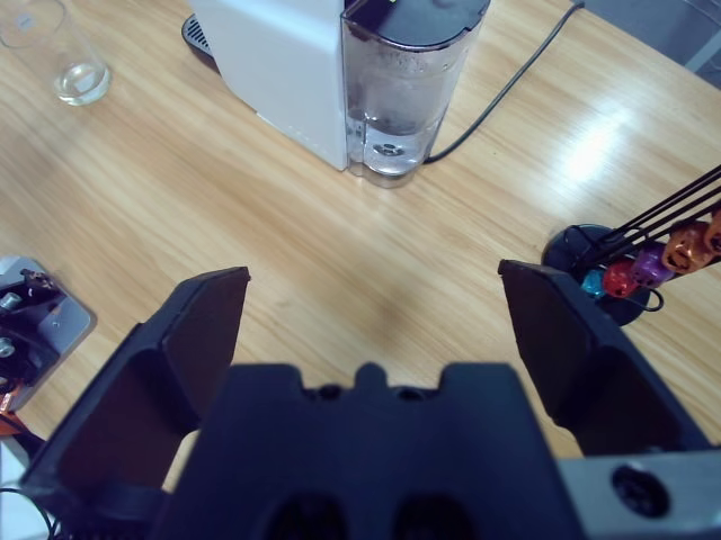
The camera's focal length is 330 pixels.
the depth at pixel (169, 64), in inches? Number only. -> 16.1
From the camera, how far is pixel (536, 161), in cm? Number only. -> 38.9
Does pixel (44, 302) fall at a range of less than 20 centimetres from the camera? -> No.
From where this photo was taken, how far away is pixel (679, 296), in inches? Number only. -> 13.8
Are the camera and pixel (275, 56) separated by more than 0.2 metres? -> Yes.
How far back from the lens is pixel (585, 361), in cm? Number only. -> 7.4
